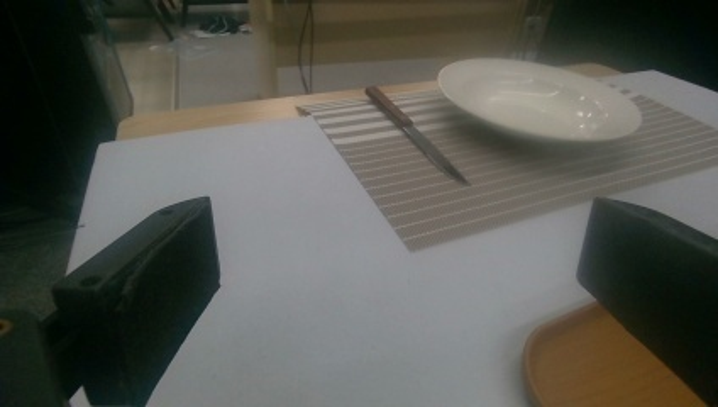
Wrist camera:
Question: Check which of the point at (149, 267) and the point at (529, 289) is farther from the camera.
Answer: point at (529, 289)

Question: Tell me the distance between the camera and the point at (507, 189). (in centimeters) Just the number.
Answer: 32.2

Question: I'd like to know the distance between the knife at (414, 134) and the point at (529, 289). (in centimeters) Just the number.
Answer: 20.0

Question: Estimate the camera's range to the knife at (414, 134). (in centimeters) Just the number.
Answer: 38.3

